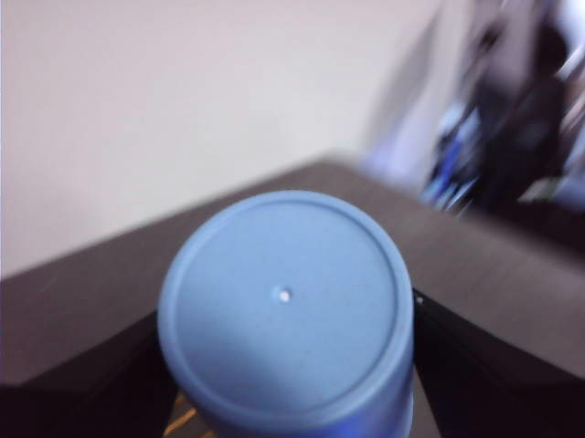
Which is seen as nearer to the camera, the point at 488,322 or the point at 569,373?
the point at 569,373

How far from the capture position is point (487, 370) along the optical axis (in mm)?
85

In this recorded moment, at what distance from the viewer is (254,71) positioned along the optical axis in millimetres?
815

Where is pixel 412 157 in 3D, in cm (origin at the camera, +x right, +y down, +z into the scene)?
(42.6, -23.3, 156.1)

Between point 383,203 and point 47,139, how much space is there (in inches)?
25.75

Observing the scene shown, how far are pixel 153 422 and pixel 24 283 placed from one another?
0.680 m

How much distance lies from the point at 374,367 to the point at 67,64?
24.76 inches

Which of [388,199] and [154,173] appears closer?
[154,173]

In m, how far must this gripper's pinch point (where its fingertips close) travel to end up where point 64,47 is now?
0.580

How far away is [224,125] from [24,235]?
39.1 centimetres

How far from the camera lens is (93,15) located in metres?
0.558

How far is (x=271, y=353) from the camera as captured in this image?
8.5cm

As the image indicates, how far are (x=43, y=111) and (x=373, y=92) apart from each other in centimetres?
84.0

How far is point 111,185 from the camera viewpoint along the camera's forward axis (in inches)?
27.50

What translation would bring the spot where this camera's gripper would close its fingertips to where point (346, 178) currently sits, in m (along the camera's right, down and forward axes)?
(0.118, -0.129, 0.892)

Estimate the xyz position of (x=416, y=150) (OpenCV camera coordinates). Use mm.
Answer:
(436, -259, 1550)

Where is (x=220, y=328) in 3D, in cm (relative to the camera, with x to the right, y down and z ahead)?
(-1.7, 2.3, 8.9)

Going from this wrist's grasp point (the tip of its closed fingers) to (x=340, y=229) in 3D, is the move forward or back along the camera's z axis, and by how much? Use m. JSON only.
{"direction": "back", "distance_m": 0.033}

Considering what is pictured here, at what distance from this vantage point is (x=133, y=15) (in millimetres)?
598

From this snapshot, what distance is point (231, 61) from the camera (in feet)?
2.496

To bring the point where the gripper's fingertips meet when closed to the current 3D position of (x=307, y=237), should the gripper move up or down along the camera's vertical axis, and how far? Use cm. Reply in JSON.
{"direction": "up", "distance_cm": 2.2}

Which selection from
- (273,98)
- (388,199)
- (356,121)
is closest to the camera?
(273,98)

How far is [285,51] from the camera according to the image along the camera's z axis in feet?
2.789

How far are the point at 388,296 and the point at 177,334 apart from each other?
0.046 metres

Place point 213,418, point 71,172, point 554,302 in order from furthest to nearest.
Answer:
point 554,302 > point 71,172 > point 213,418

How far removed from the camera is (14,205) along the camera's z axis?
599 mm

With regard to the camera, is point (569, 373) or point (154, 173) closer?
point (569, 373)
